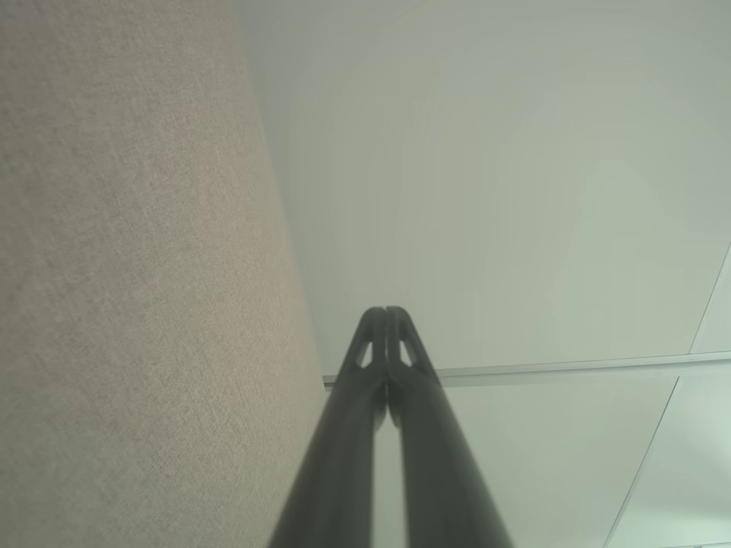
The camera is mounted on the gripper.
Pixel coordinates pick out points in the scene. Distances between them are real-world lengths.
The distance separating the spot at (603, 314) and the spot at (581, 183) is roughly 0.297 metres.
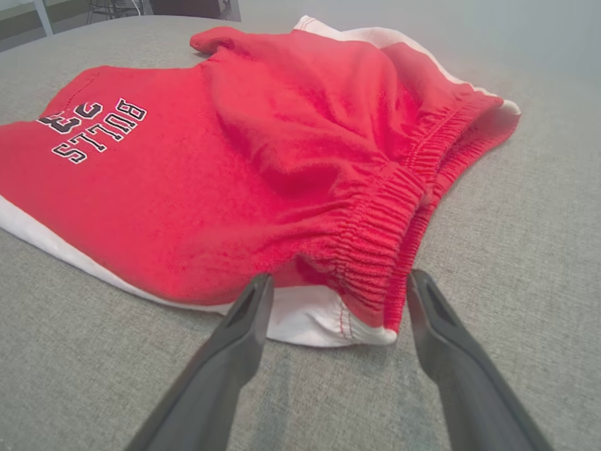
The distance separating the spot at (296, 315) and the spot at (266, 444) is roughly 0.046 metres.
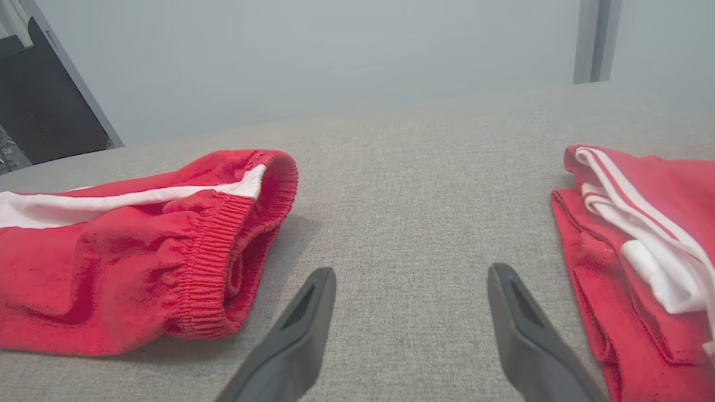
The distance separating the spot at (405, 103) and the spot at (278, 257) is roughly 0.569 metres.
